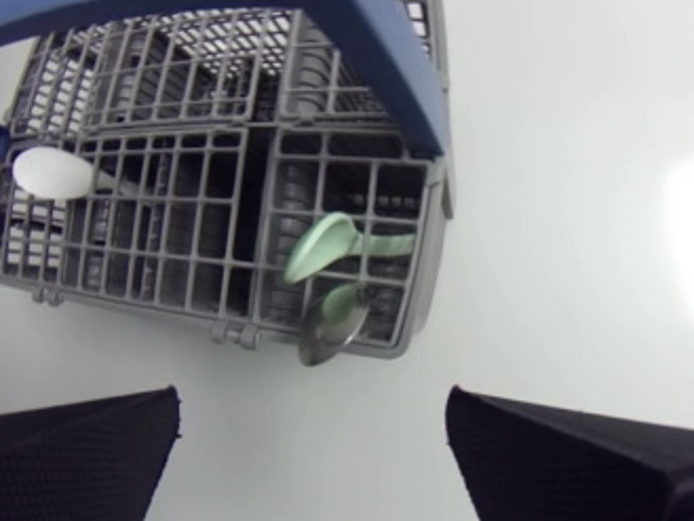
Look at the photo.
What's the range from the camera to the pale green utensil at (330, 241)? A rough figure will do.
14 cm
Determine whether the metal spoon at (334, 319) is narrower than 3 cm.
Yes
how far apart the metal spoon at (334, 319) and the pale green utensil at (330, 241)
A rough figure will do.
2 cm
Please estimate the real-world length of the metal spoon at (334, 319), taking its longest visible dimension. A rough figure will do.
3 cm
